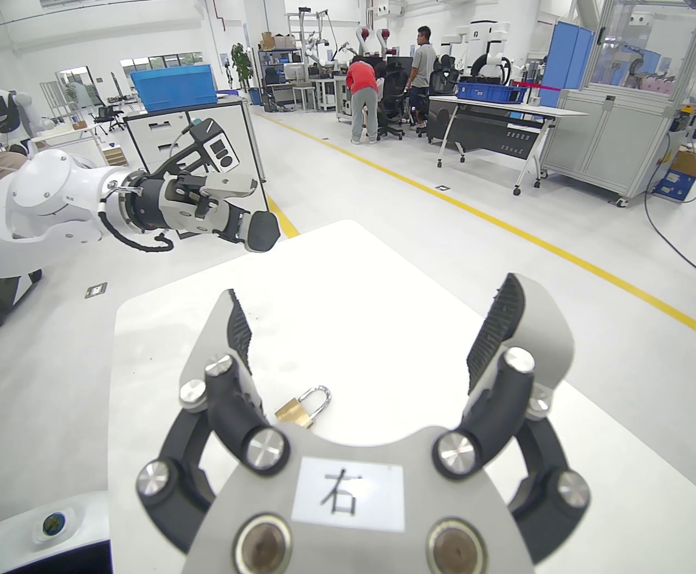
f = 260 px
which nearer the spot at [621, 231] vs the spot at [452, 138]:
the spot at [621, 231]
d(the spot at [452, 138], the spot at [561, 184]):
1.33 metres
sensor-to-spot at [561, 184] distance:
2.69 metres
